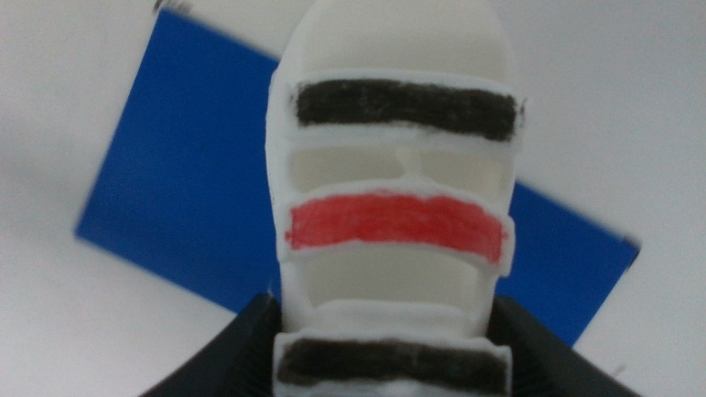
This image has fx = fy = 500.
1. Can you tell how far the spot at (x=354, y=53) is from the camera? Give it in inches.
Approx. 3.6 inches
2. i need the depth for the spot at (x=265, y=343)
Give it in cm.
Approx. 10.0 centimetres
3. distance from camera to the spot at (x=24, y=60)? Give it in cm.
Approx. 18.0 centimetres
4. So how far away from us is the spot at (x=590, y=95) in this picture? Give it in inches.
Approx. 7.2 inches
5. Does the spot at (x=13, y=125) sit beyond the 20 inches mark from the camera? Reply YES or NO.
NO
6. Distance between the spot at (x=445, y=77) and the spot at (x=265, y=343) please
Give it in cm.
Approx. 6.1 centimetres
